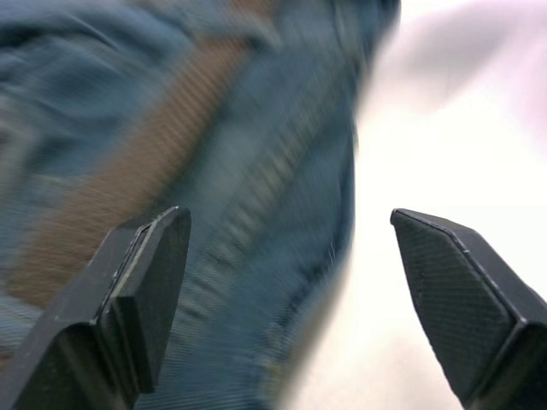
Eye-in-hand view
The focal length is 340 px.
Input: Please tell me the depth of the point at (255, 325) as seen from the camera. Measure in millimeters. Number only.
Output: 149
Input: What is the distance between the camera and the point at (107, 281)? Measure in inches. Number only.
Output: 2.4
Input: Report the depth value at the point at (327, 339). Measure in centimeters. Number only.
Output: 14.8
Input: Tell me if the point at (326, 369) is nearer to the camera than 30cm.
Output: yes
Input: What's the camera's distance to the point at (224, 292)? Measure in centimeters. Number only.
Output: 15.4
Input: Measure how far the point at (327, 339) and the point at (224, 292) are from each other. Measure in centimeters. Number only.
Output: 5.1
